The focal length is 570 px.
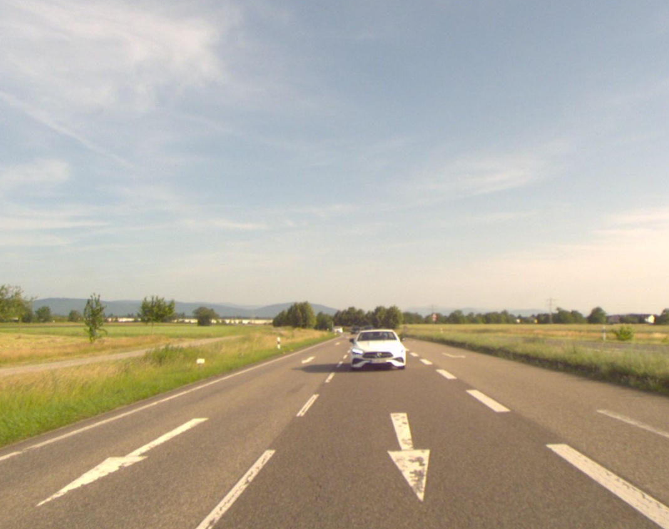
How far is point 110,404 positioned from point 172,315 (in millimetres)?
51220

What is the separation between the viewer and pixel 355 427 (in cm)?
915

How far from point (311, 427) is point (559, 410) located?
4464 mm

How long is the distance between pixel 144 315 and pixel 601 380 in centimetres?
5352

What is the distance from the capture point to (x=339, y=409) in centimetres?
1116

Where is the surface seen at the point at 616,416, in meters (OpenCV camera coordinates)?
(4.72, 2.53, 9.02)

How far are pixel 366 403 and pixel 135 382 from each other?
9849 millimetres

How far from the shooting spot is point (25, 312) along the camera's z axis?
3550cm

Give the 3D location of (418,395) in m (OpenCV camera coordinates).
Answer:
(1.93, 3.01, 12.62)

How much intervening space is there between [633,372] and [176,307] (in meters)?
53.8

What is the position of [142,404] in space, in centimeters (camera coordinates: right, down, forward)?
(-441, 328, 1326)

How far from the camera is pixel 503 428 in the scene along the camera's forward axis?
8541 millimetres

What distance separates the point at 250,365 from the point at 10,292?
18.1 meters

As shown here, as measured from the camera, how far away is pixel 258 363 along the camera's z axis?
26820 mm

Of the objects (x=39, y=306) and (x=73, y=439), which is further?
(x=39, y=306)

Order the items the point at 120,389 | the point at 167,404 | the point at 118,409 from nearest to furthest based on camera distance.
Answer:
1. the point at 118,409
2. the point at 167,404
3. the point at 120,389

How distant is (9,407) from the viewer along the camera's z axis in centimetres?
1189

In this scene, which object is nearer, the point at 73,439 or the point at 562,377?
the point at 73,439

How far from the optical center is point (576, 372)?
51.8 feet

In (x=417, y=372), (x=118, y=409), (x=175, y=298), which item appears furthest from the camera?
(x=175, y=298)

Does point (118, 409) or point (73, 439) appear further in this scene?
point (118, 409)

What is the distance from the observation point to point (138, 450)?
8205mm

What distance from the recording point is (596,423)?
8.50m
